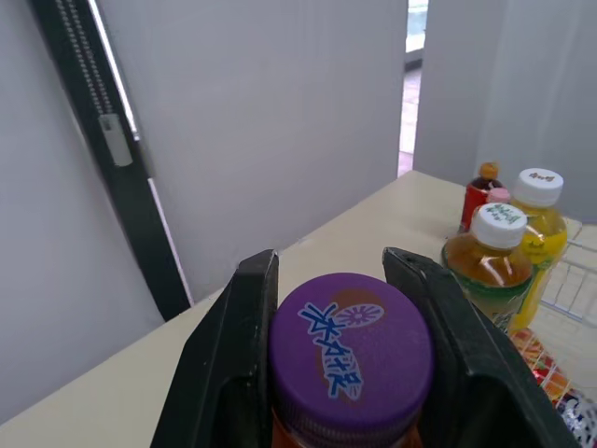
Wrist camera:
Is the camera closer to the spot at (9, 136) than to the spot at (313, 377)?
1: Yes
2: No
2: No
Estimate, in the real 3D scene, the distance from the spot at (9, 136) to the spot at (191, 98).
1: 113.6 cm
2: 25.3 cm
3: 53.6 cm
2: 25.3 cm
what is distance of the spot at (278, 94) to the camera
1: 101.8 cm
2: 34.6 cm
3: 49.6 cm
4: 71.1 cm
4: 71.1 cm
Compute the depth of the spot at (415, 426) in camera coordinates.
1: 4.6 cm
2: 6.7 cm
2: 6.7 cm
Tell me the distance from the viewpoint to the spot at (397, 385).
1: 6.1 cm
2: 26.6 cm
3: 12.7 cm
1: 6.1 cm
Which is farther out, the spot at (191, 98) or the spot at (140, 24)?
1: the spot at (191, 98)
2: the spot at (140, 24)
1: the spot at (191, 98)
